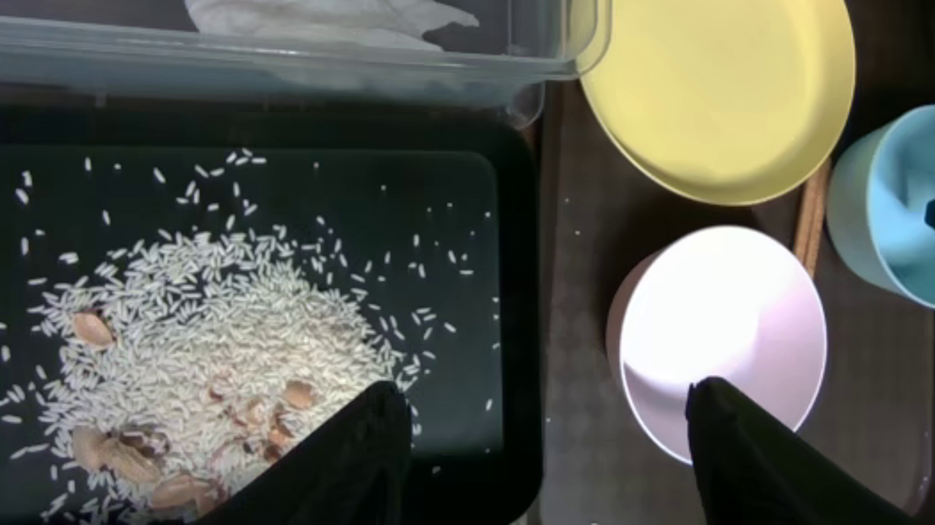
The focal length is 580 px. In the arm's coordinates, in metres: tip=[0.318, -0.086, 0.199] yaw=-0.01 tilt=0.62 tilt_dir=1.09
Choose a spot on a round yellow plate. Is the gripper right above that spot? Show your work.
Round yellow plate: at (718, 82)
Where the gripper would land: (411, 304)
Gap right in the image ≈ 0.176 m
Gap up in the image ≈ 0.131 m
Image right, in the arm's axes = (cos(yaw), sin(yaw)) = (cos(-0.01), sin(-0.01)) = (1.000, -0.010)
Image up, in the arm's axes = (-sin(yaw), cos(yaw)) = (0.010, 1.000)
Move = gap right × image right + gap up × image up = 0.176 × (1.000, -0.010) + 0.131 × (0.010, 1.000) = (0.177, 0.129) m
Goal = tip + move = (0.318, -0.086) + (0.177, 0.129) = (0.495, 0.043) m
Length of the move = √(0.177² + 0.129²) = 0.219 m
Lined up (within 0.02 m)? 0.219 ≥ 0.02, so no
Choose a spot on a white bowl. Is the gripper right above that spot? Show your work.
White bowl: at (718, 308)
Where the gripper would land: (411, 304)
Gap right in the image ≈ 0.174 m
Gap up in the image ≈ -0.004 m
Image right, in the arm's axes = (cos(yaw), sin(yaw)) = (cos(-0.01), sin(-0.01)) = (1.000, -0.010)
Image up, in the arm's axes = (-sin(yaw), cos(yaw)) = (0.010, 1.000)
Move = gap right × image right + gap up × image up = 0.174 × (1.000, -0.010) + (-0.004) × (0.010, 1.000) = (0.174, -0.006) m
Goal = tip + move = (0.318, -0.086) + (0.174, -0.006) = (0.492, -0.092) m
Length of the move = √(0.174² + (-0.006)²) = 0.174 m
Lined up (within 0.02 m)? 0.174 ≥ 0.02, so no
